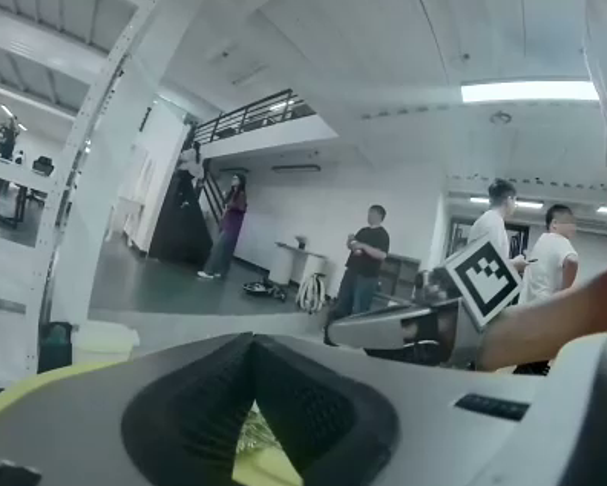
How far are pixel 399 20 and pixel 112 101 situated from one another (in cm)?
218.0

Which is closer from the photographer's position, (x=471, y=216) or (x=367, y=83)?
(x=367, y=83)

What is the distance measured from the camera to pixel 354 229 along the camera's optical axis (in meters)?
4.209

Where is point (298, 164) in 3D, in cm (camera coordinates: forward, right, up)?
(486.2, -8.5, 169.6)

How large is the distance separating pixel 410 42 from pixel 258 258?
4.774m

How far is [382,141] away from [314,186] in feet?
5.821

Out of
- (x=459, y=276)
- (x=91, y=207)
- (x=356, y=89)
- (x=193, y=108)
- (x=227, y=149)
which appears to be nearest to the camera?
(x=459, y=276)

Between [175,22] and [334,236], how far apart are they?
3.949 meters

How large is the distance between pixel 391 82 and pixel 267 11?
1449 mm

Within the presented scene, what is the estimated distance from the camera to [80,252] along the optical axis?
905 millimetres

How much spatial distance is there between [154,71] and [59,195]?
3.332 ft

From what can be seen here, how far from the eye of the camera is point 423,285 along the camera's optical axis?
0.831ft

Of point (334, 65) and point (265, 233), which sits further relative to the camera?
point (265, 233)

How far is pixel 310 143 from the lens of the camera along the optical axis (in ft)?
11.937

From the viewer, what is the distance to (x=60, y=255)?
80.7 cm

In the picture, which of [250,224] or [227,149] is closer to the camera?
[227,149]

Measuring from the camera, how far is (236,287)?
3236 mm

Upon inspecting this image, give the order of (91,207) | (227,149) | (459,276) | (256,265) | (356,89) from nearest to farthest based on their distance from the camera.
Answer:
(459,276) < (91,207) < (356,89) < (227,149) < (256,265)

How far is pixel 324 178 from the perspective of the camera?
4.691m

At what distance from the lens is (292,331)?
117.99 inches

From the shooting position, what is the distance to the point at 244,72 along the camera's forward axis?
17.703 ft

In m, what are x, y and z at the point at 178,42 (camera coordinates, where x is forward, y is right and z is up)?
(1.039, -0.775, 1.328)

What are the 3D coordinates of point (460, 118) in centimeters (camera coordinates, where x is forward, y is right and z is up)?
(236.2, 194.6, 140.2)
